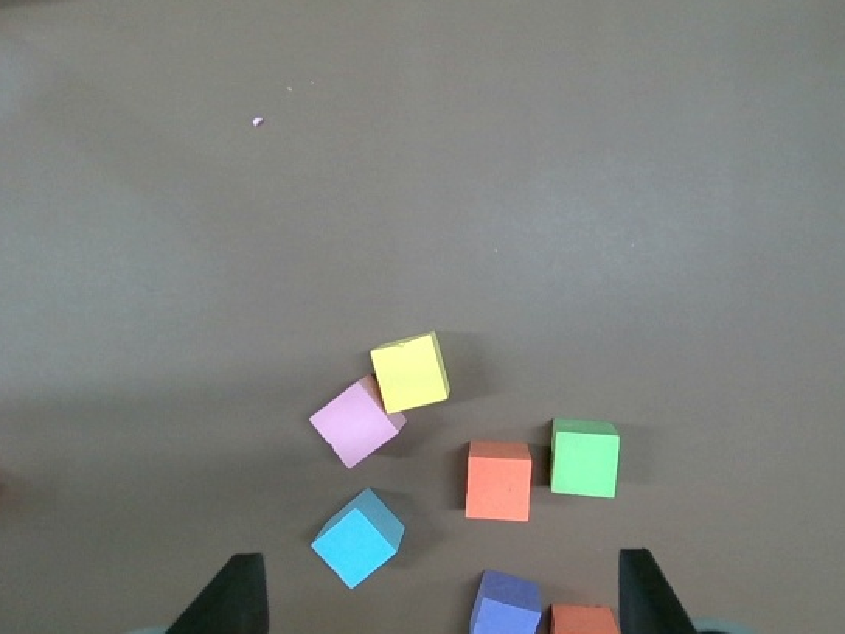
To slide the light blue block located at 361,538 toward the green cube located at 584,445, which way should I push it, right or left, from the camera's view? Answer: right
If this photo were rotated 90 degrees counterclockwise, would the green cube located at 584,445 be above or below the light blue block located at 361,538? Answer: above
After rotating the image 180 degrees, would the light blue block located at 361,538 be shown lower than the purple block located at 353,421? Answer: no
If the orange block located at 499,468 were pulled directly toward the purple block located at 353,421, would it move to the right or left in the image? Answer: left
